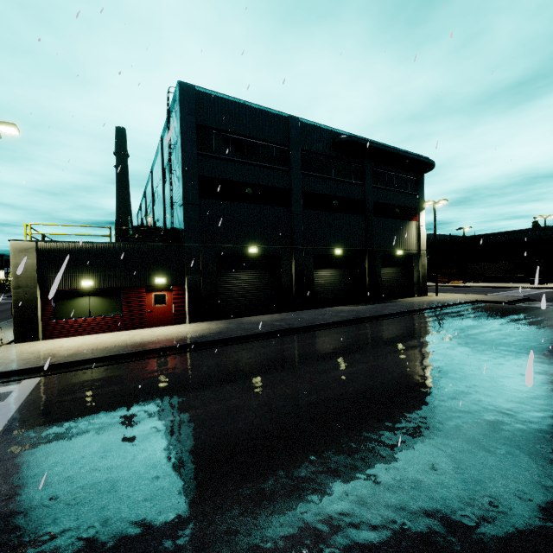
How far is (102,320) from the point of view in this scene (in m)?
15.0

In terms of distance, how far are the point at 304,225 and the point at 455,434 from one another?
18.1m

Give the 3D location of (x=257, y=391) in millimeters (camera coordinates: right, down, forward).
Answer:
(-499, 3101, 7434)

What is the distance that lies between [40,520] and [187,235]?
14.8 metres

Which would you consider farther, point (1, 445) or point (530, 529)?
point (1, 445)

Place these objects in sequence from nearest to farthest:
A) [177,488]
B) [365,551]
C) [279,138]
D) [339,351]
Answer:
[365,551], [177,488], [339,351], [279,138]

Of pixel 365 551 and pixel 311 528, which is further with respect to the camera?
pixel 311 528

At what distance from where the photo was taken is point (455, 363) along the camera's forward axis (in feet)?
30.0

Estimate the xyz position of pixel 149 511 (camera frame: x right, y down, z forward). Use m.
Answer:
(-1.71, 3.17, 3.74)

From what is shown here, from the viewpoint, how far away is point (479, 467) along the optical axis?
4332 millimetres

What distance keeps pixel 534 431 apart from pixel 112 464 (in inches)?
303

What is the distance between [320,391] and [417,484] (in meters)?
3.37

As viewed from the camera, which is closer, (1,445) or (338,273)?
(1,445)

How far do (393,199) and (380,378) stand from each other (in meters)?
23.5

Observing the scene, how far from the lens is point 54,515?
146 inches

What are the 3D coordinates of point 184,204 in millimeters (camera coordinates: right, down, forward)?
(-5684, -4456, 17078)

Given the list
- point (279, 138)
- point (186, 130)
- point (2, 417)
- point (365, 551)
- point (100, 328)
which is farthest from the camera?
point (279, 138)

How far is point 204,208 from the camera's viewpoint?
1788cm

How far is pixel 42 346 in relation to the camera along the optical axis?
484 inches

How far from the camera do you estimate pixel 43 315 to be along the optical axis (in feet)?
45.3

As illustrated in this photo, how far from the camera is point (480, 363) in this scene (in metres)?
9.05

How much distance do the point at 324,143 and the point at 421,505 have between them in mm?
23945

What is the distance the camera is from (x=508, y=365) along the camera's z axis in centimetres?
880
